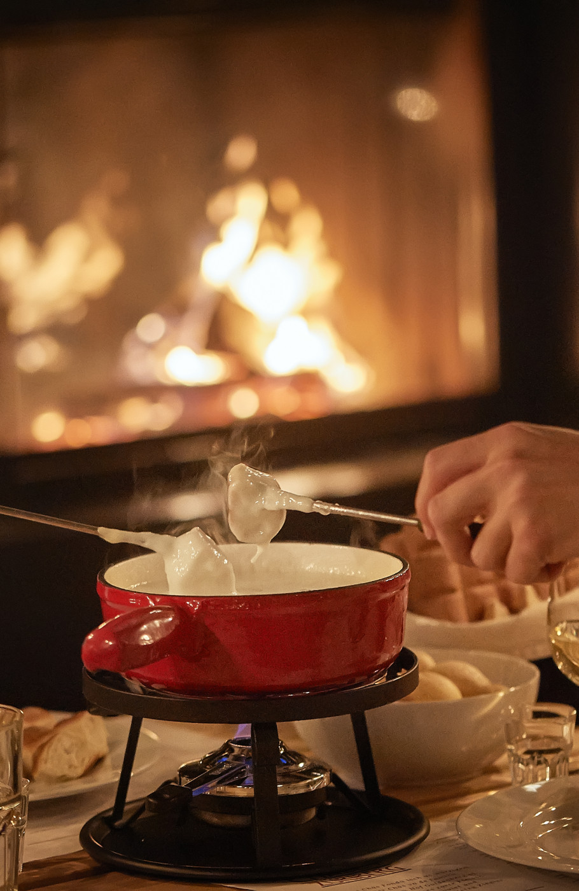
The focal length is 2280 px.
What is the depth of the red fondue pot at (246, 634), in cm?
150.6
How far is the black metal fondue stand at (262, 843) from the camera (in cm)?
154.2
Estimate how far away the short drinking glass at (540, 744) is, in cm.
167.3
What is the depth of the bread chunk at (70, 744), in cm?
167.6
